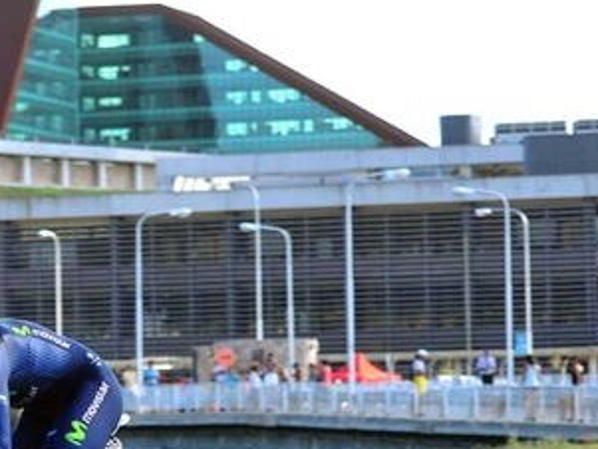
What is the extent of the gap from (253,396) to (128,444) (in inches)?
213

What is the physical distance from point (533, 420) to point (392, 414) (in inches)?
224

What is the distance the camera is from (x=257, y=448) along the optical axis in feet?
210

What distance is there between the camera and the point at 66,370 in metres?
8.61

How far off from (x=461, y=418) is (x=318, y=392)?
647 centimetres

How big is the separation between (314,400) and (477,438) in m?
6.77

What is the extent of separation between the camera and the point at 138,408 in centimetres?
6670

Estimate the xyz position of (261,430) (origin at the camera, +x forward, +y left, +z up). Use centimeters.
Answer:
(6417, 103, -559)

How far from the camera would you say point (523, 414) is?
5433 centimetres

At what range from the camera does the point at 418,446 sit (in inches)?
2280

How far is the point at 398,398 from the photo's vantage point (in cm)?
5856

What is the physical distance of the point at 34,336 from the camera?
849cm

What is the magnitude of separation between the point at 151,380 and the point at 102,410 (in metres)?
69.0

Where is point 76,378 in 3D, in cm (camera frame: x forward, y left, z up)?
(864, 82, -56)

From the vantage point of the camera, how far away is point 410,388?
59379 millimetres

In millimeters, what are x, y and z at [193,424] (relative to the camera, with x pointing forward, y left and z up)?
(65089, 2906, -5510)

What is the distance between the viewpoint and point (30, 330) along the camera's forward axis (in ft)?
27.8
